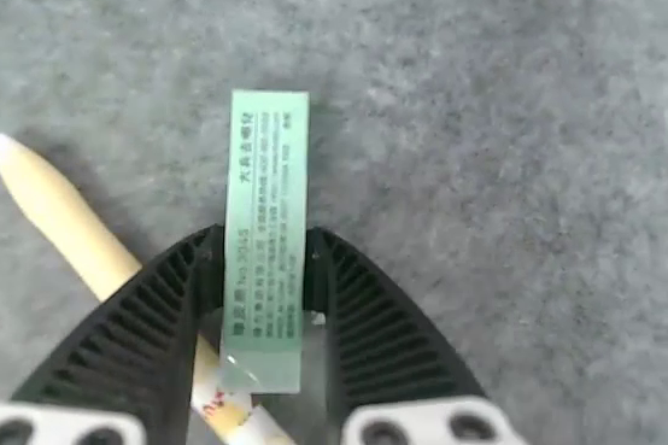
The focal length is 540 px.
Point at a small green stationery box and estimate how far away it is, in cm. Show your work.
Position in the image: (267, 229)
Edge pixels: (259, 391), (270, 91)
Size in the image = sqrt((270 - 259)**2 + (391 - 91)**2) = 300 px
Actual size ~ 6.3 cm
Distance = focal length * actual size / size in the image = 540 * 6.3 / 300 = 11.3 cm
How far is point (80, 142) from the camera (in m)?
0.125
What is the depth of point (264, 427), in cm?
11.3
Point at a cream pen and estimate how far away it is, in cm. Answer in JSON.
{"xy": [54, 210], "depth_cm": 11.6}
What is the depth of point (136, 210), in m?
0.126
